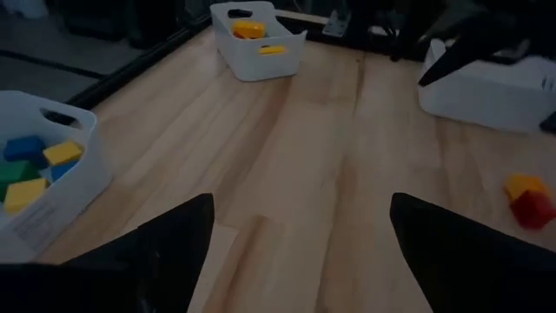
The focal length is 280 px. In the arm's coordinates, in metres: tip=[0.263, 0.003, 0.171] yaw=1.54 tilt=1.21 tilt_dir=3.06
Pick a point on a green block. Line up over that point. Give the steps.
Green block: at (18, 170)
Where the gripper would land: below the picture
Offset right in the picture ≈ -0.263 m
Offset up in the picture ≈ 0.138 m
Picture right, in the arm's axes = (cos(yaw), sin(yaw)) = (cos(1.54), sin(1.54)) = (0.031, 1.000)
Picture up, in the arm's axes = (-sin(yaw), cos(yaw)) = (-1.000, 0.031)
Move = offset right * picture right + offset up * picture up = -0.263 * (0.031, 1.000) + 0.138 * (-1.000, 0.031) = (-0.146, -0.259) m
Target = tip + move = (0.263, 0.003) + (-0.146, -0.259) = (0.117, -0.256) m
Distance to move = sqrt((-0.146)^2 + (-0.259)^2) = 0.297 m
Already lined up (within 0.02 m)? 0.297 >= 0.02, so no
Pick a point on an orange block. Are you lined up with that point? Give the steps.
Orange block: at (519, 183)
Where the gripper would land: below the picture
Offset right in the picture ≈ 0.303 m
Offset up in the picture ≈ 0.172 m
Picture right, in the arm's axes = (cos(yaw), sin(yaw)) = (cos(1.54), sin(1.54)) = (0.031, 1.000)
Picture up, in the arm's axes = (-sin(yaw), cos(yaw)) = (-1.000, 0.031)
Move = offset right * picture right + offset up * picture up = 0.303 * (0.031, 1.000) + 0.172 * (-1.000, 0.031) = (-0.163, 0.308) m
Target = tip + move = (0.263, 0.003) + (-0.163, 0.308) = (0.100, 0.311) m
Distance to move = sqrt((-0.163)^2 + 0.308^2) = 0.348 m
Lined up (within 0.02 m)? 0.348 >= 0.02, so no
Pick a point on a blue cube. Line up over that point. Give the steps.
Blue cube: at (26, 147)
Where the gripper would land: below the picture
Offset right in the picture ≈ -0.277 m
Offset up in the picture ≈ 0.172 m
Picture right, in the arm's axes = (cos(yaw), sin(yaw)) = (cos(1.54), sin(1.54)) = (0.031, 1.000)
Picture up, in the arm's axes = (-sin(yaw), cos(yaw)) = (-1.000, 0.031)
Move = offset right * picture right + offset up * picture up = -0.277 * (0.031, 1.000) + 0.172 * (-1.000, 0.031) = (-0.181, -0.272) m
Target = tip + move = (0.263, 0.003) + (-0.181, -0.272) = (0.082, -0.269) m
Distance to move = sqrt((-0.181)^2 + (-0.272)^2) = 0.327 m
Already lined up (within 0.02 m)? 0.327 >= 0.02, so no
